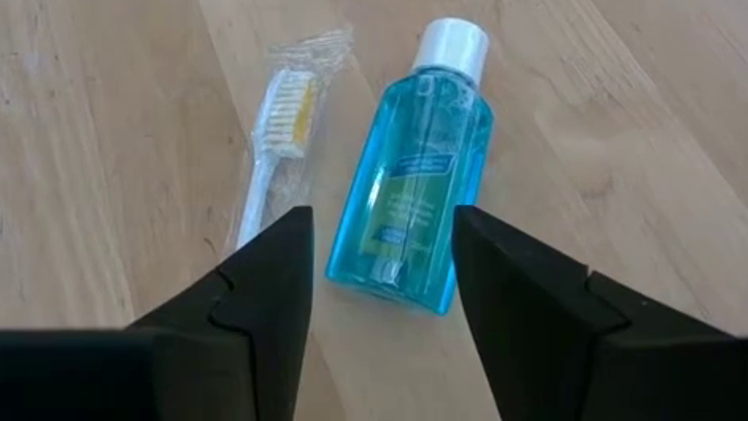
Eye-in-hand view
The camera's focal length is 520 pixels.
Operator: Hey, how wide's the small blue mouthwash bottle at (405,186)?
[A] 0.4in
[B] 1.4in
[C] 0.9in
[D] 0.6in
Robot: [B]
